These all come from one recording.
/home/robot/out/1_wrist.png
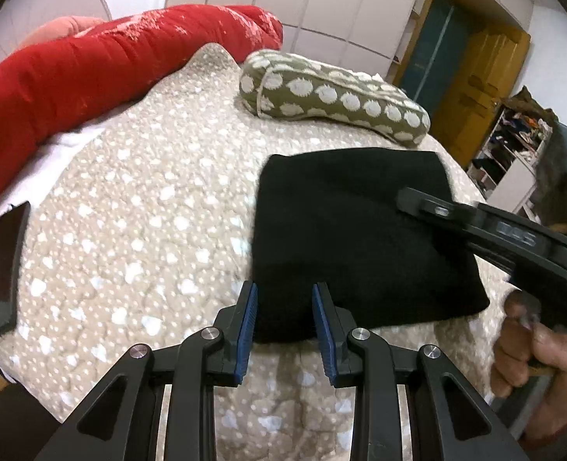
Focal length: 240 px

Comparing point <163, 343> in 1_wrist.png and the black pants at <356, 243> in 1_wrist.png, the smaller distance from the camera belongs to point <163, 343> in 1_wrist.png.
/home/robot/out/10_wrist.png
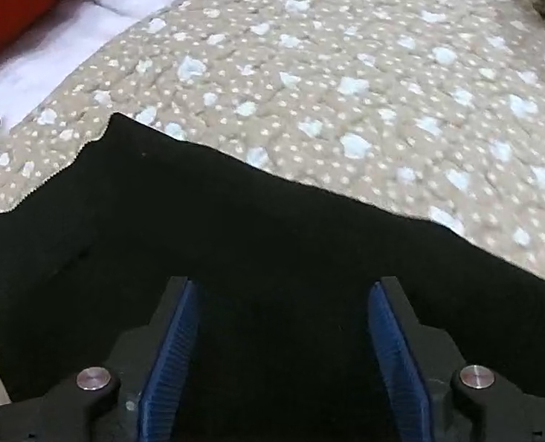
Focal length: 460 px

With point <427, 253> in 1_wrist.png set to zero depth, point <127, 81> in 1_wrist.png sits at 5.6 in.
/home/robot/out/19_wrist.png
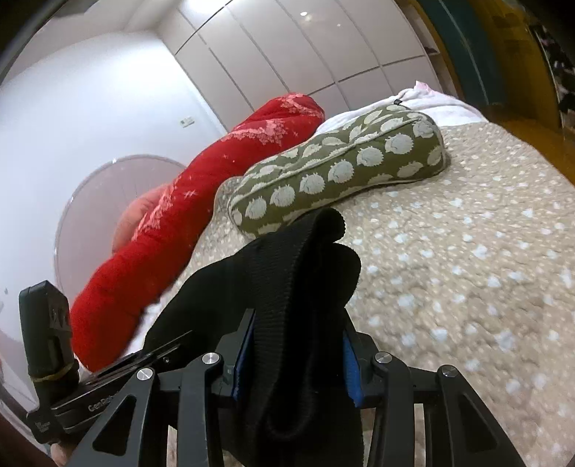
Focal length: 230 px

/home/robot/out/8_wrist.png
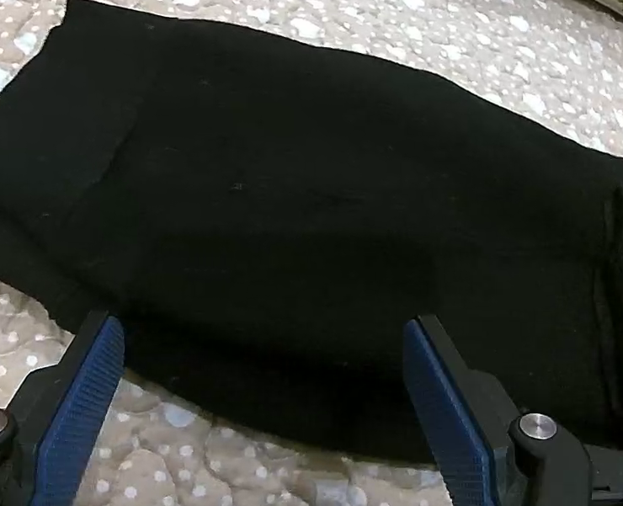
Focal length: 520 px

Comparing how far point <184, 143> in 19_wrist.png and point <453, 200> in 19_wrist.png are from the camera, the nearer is point <453, 200> in 19_wrist.png.
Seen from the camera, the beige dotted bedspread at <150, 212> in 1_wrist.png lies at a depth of 7.9 in.
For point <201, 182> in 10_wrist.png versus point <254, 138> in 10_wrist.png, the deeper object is point <254, 138> in 10_wrist.png.
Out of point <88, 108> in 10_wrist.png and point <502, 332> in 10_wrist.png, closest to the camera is point <502, 332> in 10_wrist.png.
